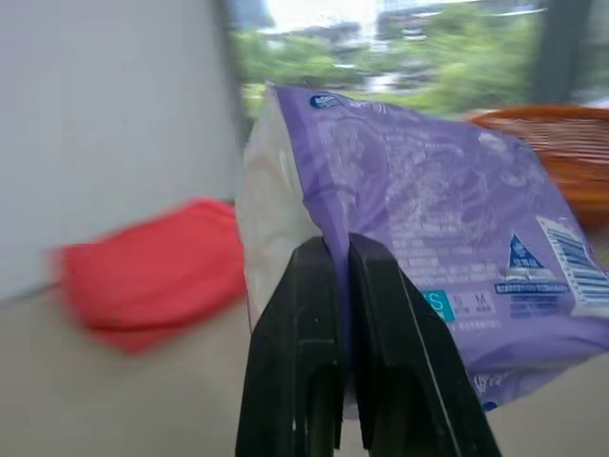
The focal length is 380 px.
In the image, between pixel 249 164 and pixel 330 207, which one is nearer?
pixel 330 207

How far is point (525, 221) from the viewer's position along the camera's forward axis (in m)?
0.138

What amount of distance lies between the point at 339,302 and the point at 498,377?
0.215ft

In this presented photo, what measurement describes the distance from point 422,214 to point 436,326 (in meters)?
0.062

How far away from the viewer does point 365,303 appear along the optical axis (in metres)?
0.068

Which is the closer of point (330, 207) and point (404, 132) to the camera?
point (330, 207)

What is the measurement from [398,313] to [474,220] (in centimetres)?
7.7

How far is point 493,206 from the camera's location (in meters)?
0.136

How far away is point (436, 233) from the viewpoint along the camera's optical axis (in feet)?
0.386

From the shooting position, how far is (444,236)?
118 mm

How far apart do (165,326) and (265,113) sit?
0.275 meters

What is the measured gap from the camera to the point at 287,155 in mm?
108

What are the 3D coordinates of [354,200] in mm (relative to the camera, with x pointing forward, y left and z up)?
(107, -14, 8)

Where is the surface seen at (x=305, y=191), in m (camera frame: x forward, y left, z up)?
(0.099, 0.000, 0.010)

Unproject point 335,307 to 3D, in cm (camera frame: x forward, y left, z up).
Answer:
(6.5, -0.5, -1.3)

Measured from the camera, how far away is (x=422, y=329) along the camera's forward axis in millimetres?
63

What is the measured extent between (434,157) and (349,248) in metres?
0.071

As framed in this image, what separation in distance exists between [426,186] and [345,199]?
0.041 meters

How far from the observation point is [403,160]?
12.9cm

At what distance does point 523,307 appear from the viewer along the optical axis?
10.8 cm

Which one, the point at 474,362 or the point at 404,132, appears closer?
the point at 474,362
